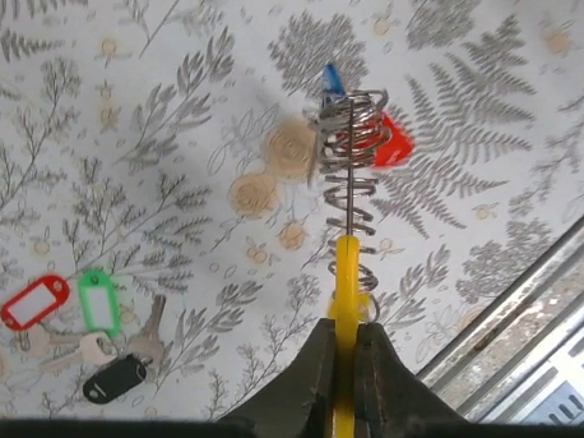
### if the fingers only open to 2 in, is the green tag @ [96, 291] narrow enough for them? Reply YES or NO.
YES.

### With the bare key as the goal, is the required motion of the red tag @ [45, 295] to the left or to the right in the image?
Right.

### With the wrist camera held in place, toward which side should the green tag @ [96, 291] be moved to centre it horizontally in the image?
Right.

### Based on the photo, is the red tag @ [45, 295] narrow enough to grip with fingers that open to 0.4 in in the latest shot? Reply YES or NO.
NO.

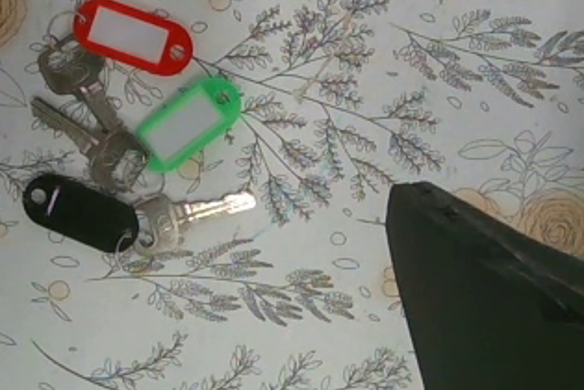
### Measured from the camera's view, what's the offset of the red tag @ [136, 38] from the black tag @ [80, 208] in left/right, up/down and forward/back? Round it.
Right 1 in, up 3 in, back 0 in.

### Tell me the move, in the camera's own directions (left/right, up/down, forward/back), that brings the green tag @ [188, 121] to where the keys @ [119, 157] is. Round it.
Left 1 in, down 1 in, forward 0 in.

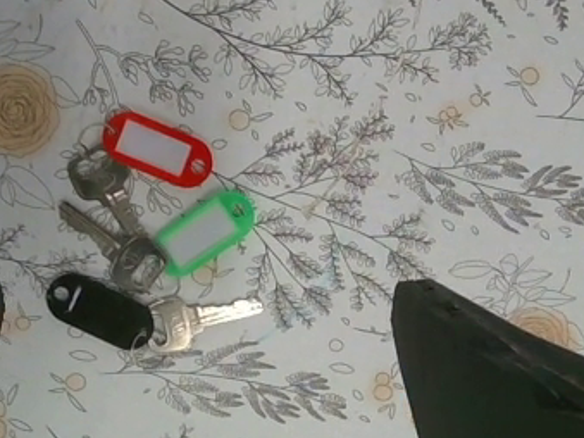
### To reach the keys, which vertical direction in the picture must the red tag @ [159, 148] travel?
Down.

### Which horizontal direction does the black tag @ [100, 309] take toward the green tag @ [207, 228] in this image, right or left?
Right.

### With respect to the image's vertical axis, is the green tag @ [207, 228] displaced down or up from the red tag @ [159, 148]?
Down.

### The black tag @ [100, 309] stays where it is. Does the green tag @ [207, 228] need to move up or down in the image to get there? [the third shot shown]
Down.

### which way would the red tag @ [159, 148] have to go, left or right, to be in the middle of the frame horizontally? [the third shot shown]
Right.

